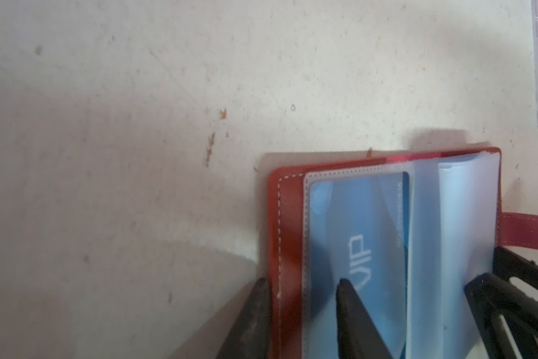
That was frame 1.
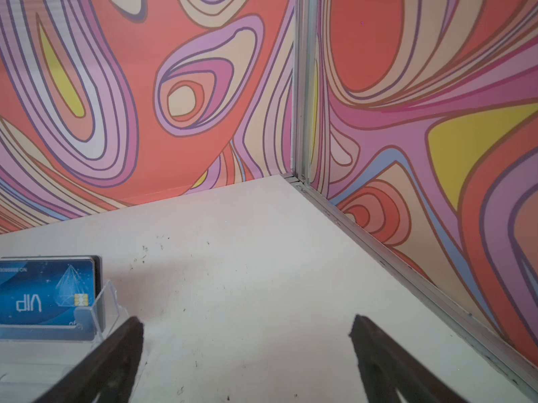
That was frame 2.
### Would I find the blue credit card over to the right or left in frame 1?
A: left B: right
B

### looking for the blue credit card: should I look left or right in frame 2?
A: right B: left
B

